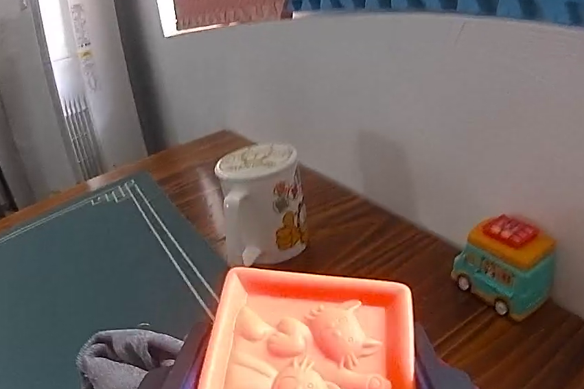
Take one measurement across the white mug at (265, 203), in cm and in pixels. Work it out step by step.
True span ≈ 7.9 cm
Edge pixels: (224, 209), (303, 198)
Span in the image = √((303 − 224)² + (209 − 198)²) = 80 px
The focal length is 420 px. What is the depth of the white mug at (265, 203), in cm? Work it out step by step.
Distance from the camera = focal length × true span / span in the image = 420 × 7.9 / 80 = 41.5 cm
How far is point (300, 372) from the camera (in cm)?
9.4
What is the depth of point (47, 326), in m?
0.387
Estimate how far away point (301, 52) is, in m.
0.537
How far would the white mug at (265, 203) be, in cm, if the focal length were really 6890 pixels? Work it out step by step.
Distance from the camera = focal length × true span / span in the image = 6890 × 7.9 / 80 = 680.4 cm
